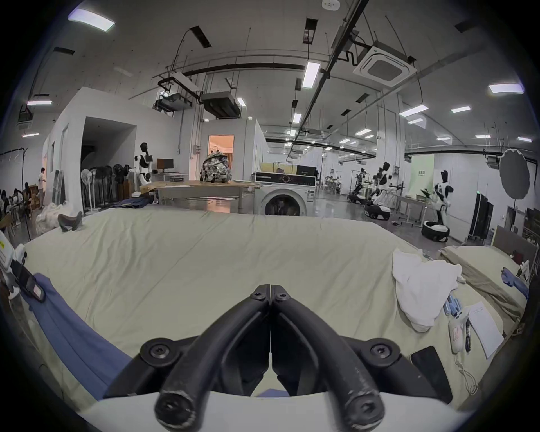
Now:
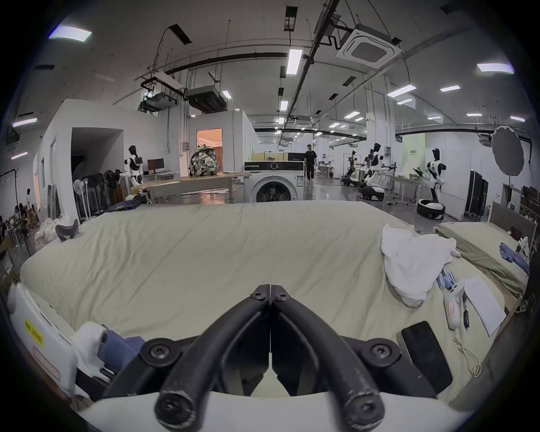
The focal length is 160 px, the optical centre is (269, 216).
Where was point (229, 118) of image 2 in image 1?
[242, 126]
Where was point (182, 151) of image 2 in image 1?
[192, 154]
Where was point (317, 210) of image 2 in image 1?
[329, 228]
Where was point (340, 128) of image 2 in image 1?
[350, 144]
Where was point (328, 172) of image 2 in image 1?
[336, 188]
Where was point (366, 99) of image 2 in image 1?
[378, 117]
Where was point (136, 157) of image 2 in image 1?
[147, 155]
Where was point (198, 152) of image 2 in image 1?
[211, 157]
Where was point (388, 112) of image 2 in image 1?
[399, 131]
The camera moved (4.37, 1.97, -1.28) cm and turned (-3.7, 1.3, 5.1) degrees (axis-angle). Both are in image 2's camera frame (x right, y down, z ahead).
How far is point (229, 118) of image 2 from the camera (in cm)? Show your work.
In image 1: (242, 126)
Lens distortion: too large to triangulate
Depth by eye ~ 558.0 cm
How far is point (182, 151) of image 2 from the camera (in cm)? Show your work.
In image 1: (192, 154)
Lens distortion: too large to triangulate
Depth by eye ~ 538.3 cm
